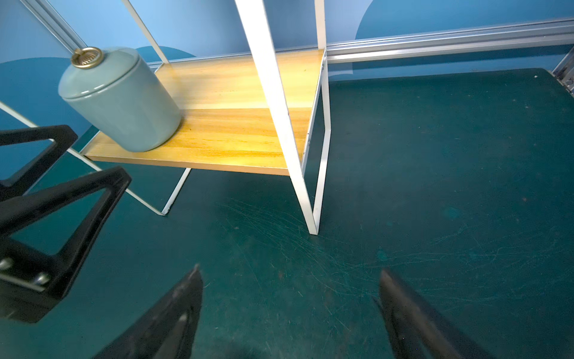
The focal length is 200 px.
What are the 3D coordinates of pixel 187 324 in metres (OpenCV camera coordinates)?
(-0.039, 0.056, 0.079)

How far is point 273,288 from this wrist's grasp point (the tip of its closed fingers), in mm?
215

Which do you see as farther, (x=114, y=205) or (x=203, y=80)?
(x=203, y=80)

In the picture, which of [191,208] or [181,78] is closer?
[181,78]

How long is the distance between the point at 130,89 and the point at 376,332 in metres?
0.362

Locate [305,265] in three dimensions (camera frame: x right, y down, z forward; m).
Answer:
(0.030, 0.125, 0.293)

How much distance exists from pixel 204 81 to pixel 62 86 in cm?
16.5

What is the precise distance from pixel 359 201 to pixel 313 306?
163 millimetres

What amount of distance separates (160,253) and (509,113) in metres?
0.677

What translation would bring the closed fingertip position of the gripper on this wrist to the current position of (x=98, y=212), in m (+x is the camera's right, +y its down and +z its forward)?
(-0.136, -0.024, 0.050)

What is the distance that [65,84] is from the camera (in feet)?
0.607

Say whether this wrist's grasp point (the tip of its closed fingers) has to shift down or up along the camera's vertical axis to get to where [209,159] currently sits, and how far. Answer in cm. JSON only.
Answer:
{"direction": "up", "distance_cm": 6.4}

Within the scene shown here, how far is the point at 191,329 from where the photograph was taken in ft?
0.267

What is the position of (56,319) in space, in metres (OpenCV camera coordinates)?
(-0.359, 0.214, 0.314)

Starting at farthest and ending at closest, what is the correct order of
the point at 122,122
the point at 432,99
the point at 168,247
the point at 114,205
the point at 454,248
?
1. the point at 432,99
2. the point at 168,247
3. the point at 454,248
4. the point at 122,122
5. the point at 114,205

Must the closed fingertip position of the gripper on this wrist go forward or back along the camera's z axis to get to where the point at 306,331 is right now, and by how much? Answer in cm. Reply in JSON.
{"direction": "forward", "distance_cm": 15.4}

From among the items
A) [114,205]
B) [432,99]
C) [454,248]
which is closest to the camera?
[114,205]

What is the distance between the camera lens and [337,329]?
245 millimetres

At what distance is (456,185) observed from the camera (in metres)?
0.318

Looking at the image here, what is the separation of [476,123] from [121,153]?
585 millimetres

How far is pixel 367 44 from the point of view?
1.407ft

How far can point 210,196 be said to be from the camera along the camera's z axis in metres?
0.398

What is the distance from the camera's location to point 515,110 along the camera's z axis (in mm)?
375

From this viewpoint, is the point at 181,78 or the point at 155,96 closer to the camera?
the point at 155,96

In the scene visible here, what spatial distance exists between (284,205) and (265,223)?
46 millimetres

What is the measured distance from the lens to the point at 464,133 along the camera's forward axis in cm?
36.9

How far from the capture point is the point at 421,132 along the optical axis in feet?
1.270
